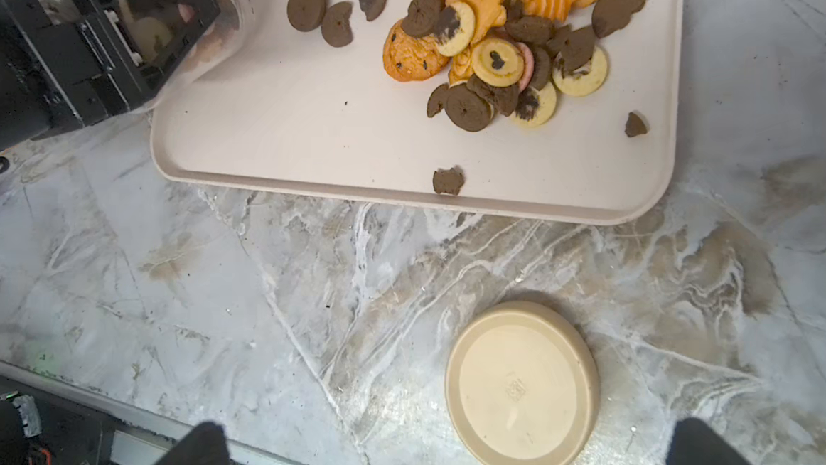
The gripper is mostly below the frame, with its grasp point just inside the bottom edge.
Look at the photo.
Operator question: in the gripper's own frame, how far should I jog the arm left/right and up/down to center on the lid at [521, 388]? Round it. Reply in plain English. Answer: Shift 4cm to the right and 12cm down.
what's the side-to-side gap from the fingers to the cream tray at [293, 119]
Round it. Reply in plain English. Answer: Maybe 12cm to the left.
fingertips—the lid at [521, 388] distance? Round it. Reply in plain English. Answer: It measures 17cm.
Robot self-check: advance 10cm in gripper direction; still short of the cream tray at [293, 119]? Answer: Yes
